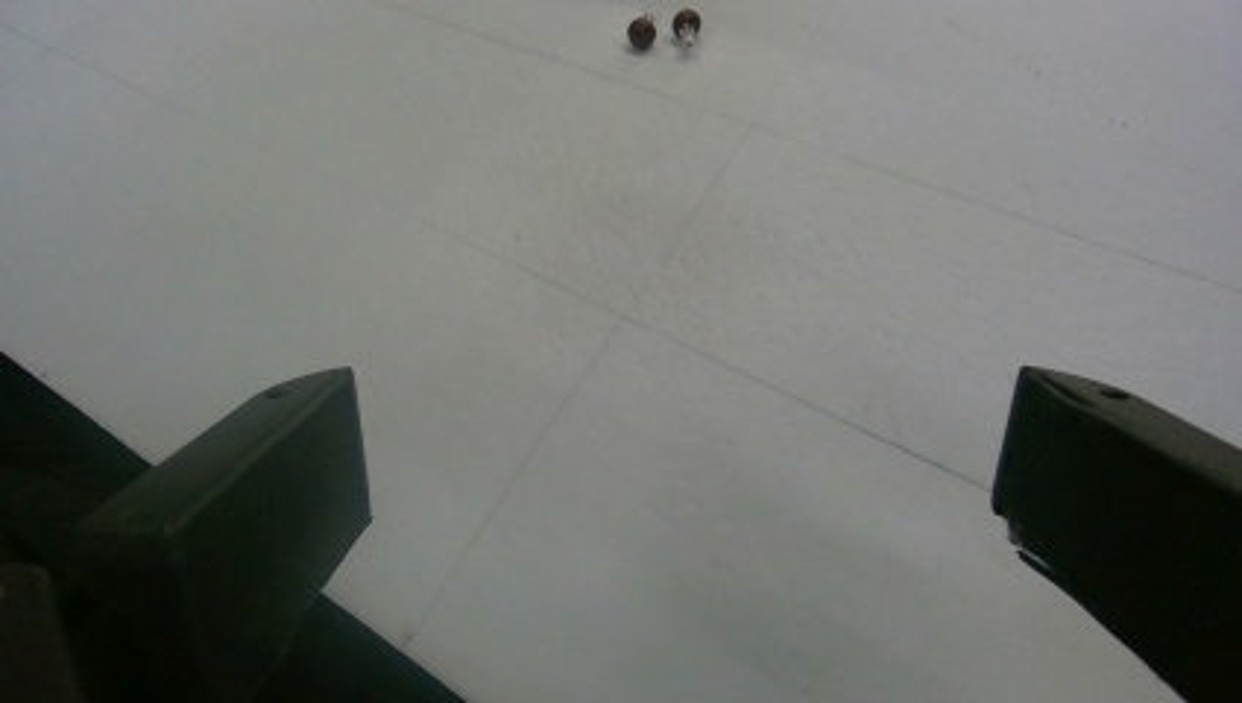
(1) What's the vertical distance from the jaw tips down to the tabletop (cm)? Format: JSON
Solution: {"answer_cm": 6.9}
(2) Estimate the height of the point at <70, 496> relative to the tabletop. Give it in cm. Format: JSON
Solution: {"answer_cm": 0.0}
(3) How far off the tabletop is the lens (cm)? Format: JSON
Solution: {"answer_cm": 17.2}
